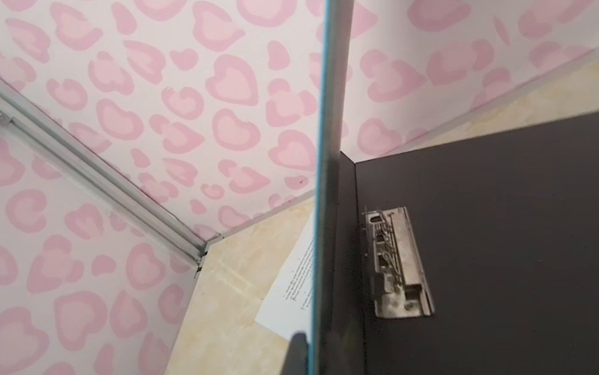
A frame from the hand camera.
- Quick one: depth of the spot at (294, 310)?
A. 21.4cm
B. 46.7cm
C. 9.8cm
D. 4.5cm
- B.
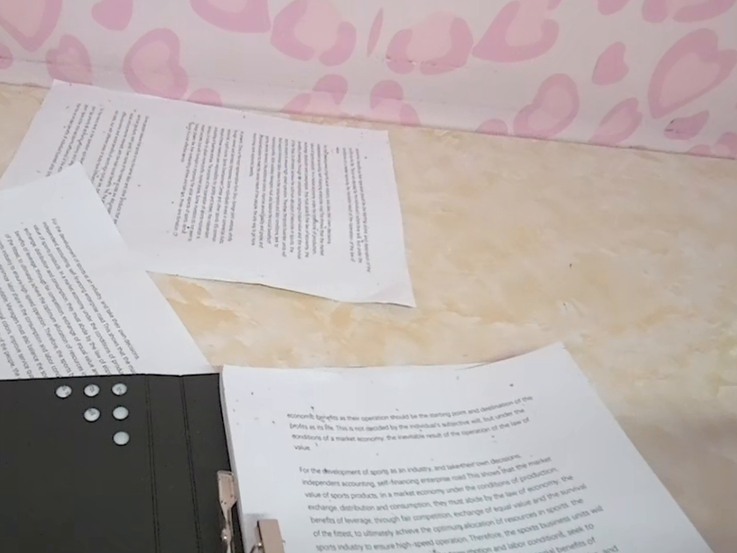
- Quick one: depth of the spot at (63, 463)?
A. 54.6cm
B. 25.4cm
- B.
